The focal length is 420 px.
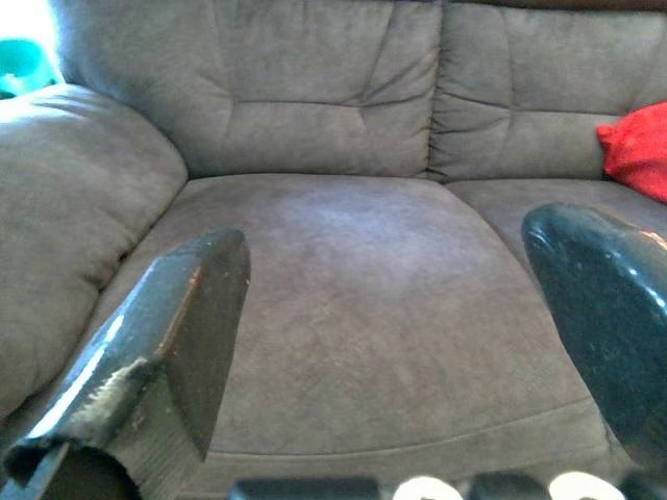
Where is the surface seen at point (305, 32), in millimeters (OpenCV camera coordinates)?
(-45, -355, 705)

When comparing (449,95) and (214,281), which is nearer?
(214,281)

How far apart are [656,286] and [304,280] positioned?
1.228 feet

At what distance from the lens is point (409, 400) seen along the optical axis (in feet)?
1.17

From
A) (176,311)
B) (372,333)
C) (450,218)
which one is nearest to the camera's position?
(176,311)

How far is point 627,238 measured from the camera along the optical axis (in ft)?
0.23

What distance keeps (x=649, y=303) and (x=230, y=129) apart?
0.71 metres

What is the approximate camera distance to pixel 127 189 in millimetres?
512

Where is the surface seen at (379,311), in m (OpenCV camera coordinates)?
(0.045, 0.066, 0.402)

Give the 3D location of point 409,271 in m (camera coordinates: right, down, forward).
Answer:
(0.083, 0.031, 0.452)

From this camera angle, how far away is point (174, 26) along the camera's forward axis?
0.67m

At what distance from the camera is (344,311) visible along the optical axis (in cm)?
39.8

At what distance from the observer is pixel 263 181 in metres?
0.68

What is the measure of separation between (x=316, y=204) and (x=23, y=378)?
1.246 feet

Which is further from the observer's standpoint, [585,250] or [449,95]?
[449,95]

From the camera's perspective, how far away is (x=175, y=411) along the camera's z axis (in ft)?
0.21

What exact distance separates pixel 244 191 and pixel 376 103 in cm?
29.8

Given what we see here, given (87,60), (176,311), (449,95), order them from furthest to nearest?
(449,95) > (87,60) > (176,311)

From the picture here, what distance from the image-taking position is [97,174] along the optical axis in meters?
0.48

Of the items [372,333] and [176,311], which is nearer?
[176,311]

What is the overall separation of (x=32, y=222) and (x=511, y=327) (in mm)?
450

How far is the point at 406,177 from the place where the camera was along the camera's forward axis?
793 millimetres
